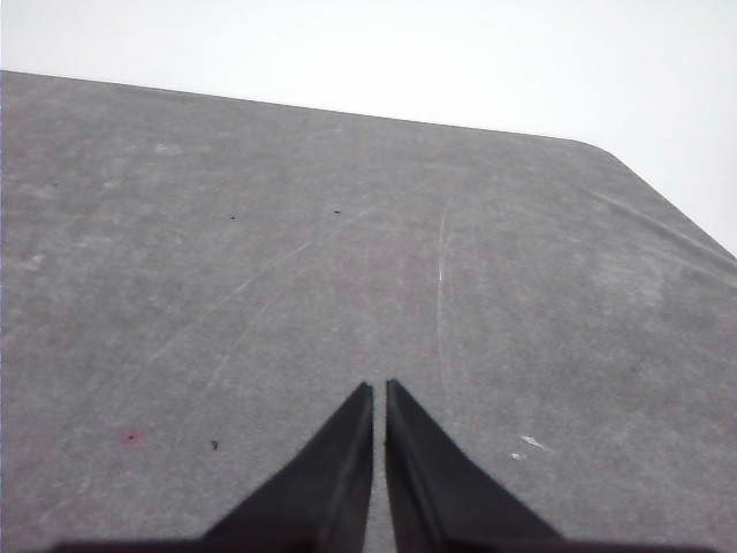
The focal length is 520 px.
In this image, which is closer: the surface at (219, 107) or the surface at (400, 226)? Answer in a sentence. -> The surface at (400, 226) is nearer the lens.
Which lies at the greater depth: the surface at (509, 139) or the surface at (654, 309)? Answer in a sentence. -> The surface at (509, 139) is farther.
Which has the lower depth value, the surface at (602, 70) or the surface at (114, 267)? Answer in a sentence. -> The surface at (114, 267) is closer to the camera.
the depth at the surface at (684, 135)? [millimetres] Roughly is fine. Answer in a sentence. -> That's 721 mm.
